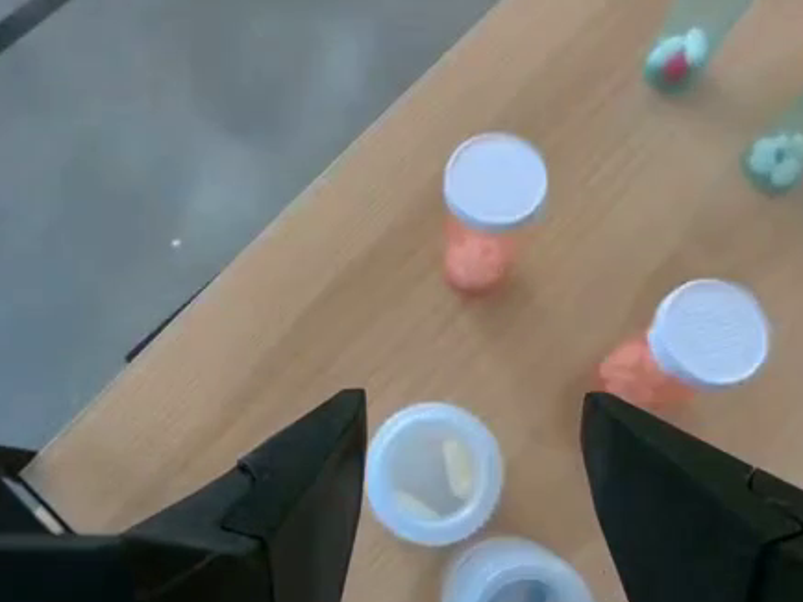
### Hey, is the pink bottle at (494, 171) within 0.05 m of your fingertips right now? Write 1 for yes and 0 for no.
0

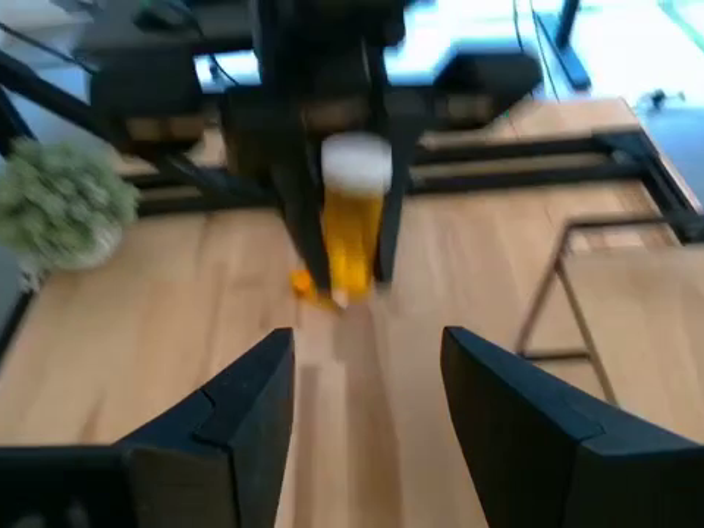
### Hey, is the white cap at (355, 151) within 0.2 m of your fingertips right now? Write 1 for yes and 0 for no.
1

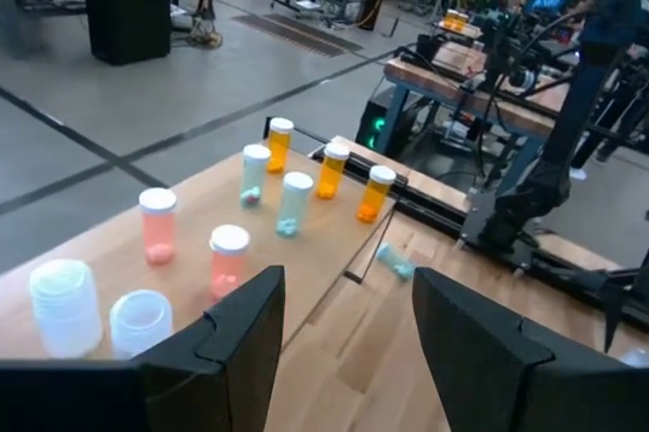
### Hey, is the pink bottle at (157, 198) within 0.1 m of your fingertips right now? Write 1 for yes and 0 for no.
0

